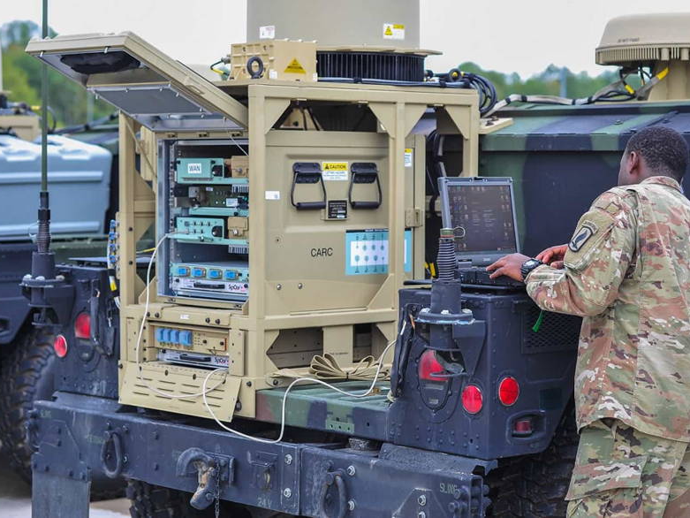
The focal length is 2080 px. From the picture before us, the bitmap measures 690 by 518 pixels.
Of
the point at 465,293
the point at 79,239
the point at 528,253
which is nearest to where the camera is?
the point at 465,293

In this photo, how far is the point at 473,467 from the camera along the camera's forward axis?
25.0 ft

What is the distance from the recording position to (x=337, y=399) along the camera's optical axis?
856cm

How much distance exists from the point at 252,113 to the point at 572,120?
167cm

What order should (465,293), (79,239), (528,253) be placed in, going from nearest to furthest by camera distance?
(465,293) → (528,253) → (79,239)

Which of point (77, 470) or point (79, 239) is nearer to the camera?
point (77, 470)

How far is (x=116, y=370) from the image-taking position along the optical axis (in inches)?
392

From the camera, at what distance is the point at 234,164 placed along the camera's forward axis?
9.06 m

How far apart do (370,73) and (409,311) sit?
181cm

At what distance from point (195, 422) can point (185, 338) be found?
387 millimetres

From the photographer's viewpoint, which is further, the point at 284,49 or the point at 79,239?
the point at 79,239

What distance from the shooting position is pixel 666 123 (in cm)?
892

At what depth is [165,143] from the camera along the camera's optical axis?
31.5 feet

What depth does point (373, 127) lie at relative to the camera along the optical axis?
32.5 feet

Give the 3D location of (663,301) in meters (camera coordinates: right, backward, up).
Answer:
(1.12, -7.29, -0.15)

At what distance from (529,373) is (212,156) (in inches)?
97.2

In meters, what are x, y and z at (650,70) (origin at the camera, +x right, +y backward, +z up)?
(1.60, -10.85, 0.99)

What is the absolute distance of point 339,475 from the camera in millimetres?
8165

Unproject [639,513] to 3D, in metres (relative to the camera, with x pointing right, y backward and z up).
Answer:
(1.03, -7.26, -0.89)

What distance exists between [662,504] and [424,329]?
1.20 meters

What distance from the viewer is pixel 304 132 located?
9057 mm

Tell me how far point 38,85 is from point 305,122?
58446mm
